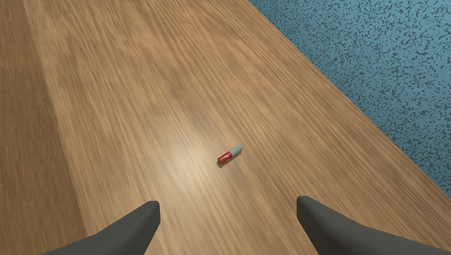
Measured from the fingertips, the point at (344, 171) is 34.0 centimetres away.
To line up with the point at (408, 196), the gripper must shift right.
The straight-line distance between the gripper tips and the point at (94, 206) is 20.3 centimetres.
